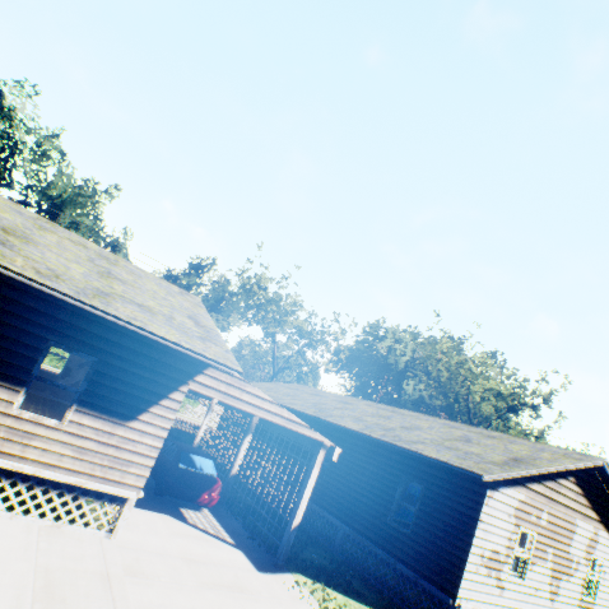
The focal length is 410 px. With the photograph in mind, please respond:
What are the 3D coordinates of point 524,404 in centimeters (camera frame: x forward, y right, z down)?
(6131, 3321, 1547)

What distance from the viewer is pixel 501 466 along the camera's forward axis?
11393 mm

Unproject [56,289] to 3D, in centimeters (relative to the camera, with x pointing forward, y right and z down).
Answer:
(733, -449, -23)

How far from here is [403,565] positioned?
483 inches

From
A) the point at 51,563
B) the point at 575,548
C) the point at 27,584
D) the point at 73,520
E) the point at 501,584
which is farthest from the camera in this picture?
the point at 575,548

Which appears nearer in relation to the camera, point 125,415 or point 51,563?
point 51,563

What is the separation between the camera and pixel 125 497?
29.3ft

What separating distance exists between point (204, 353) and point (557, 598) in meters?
14.6

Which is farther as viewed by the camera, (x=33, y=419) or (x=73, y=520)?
(x=73, y=520)

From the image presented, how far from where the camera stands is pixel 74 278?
28.1ft

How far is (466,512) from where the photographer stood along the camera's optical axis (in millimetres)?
11571

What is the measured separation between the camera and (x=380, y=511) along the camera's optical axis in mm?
13910

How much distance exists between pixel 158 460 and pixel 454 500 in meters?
10.0

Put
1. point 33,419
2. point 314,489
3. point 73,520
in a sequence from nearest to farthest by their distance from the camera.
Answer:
point 33,419 < point 73,520 < point 314,489

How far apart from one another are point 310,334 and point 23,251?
163 ft

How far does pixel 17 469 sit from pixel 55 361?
118ft

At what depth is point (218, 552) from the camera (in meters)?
10.3

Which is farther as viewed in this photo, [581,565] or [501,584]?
[581,565]

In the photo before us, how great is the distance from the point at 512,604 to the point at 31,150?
86323 mm

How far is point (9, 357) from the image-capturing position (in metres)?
7.95

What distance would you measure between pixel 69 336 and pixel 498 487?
1212 cm

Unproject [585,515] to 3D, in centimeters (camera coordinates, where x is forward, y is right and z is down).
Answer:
(1427, 1008, 764)

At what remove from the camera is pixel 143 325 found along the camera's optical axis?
322 inches
